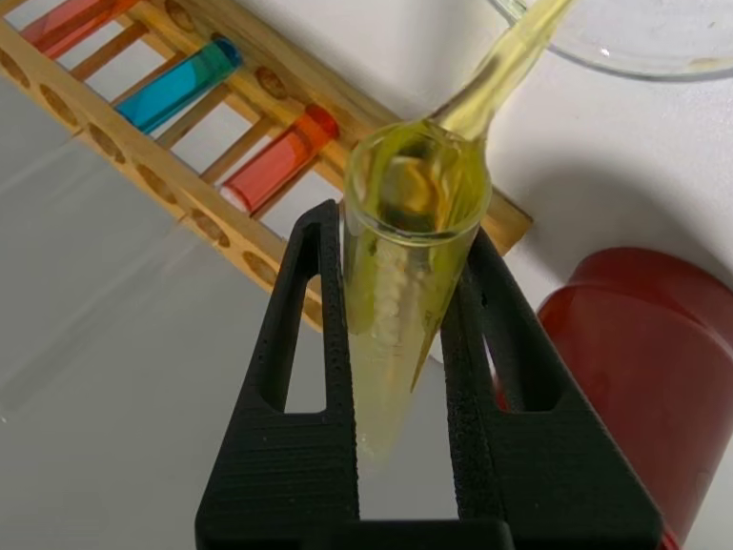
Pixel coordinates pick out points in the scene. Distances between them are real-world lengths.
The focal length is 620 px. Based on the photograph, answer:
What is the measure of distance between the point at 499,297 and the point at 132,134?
0.613 feet

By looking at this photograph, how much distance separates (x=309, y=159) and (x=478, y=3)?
0.106m

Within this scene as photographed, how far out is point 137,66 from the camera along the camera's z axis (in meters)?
0.390

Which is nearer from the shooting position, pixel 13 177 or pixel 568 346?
pixel 568 346

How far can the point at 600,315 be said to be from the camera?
21.8 cm

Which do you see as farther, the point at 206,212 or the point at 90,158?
the point at 90,158

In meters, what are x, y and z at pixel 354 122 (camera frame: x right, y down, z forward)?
(-0.006, -0.066, 0.263)

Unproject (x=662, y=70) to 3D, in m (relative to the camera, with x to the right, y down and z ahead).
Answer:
(0.062, -0.043, 0.129)

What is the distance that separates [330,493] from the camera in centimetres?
7.2

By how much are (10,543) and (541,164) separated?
1.218 feet

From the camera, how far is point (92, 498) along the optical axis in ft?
1.255

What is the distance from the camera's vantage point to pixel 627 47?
16.9 centimetres

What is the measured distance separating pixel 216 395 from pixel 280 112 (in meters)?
0.212

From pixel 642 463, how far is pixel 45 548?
1.140ft

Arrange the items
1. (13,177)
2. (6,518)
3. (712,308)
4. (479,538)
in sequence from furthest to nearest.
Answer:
(13,177), (6,518), (712,308), (479,538)

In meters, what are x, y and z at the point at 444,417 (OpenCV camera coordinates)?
(0.055, 0.100, 0.443)

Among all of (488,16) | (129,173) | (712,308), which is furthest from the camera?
(129,173)

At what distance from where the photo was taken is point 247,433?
79 mm

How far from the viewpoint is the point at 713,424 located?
20.6 centimetres

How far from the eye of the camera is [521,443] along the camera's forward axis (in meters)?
0.078

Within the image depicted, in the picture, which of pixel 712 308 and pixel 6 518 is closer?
pixel 712 308

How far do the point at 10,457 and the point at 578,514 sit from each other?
40.6 cm

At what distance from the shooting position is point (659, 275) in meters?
0.221
